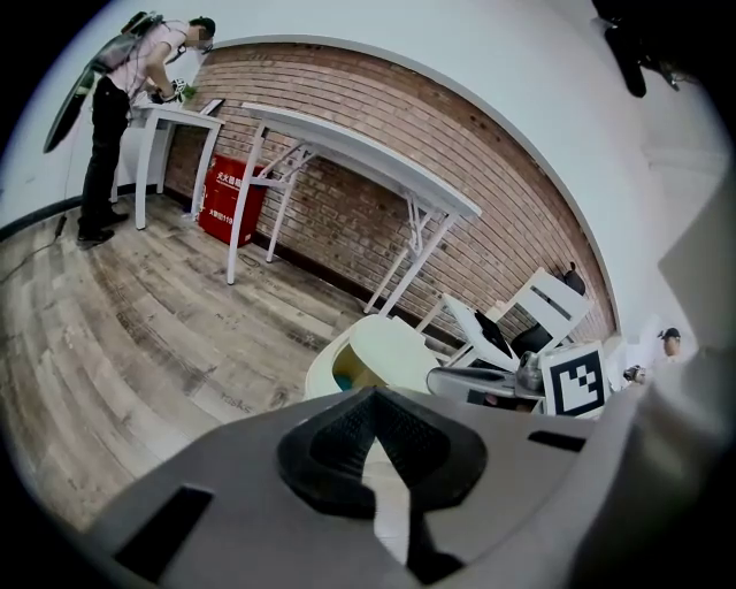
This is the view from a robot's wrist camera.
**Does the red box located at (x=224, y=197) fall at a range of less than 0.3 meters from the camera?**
No.

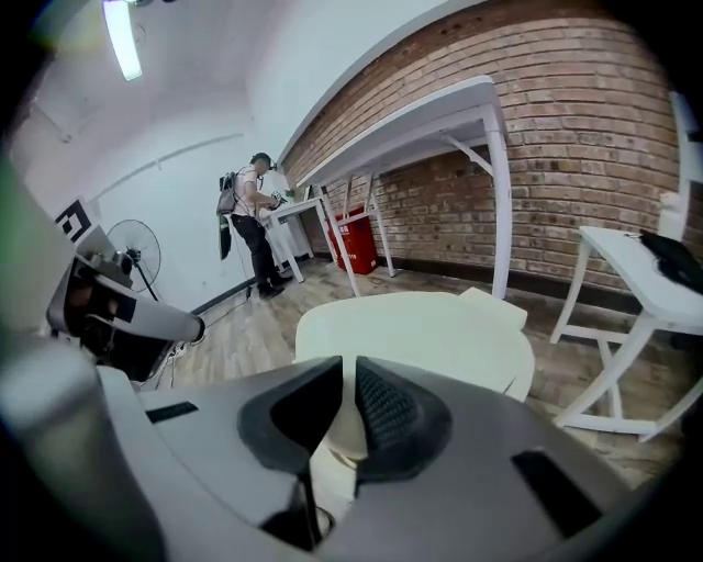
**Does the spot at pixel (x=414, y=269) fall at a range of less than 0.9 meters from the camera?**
No.

